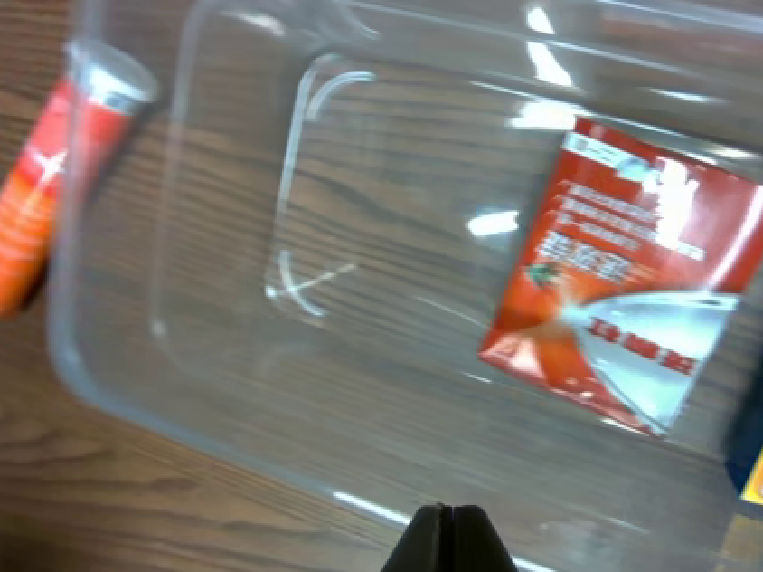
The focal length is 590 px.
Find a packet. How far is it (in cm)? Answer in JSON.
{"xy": [649, 241], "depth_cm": 18.7}
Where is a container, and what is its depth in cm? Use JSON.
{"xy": [288, 245], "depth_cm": 25.3}
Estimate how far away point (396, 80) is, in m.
0.230
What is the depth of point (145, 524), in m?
0.301
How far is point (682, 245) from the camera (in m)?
0.185
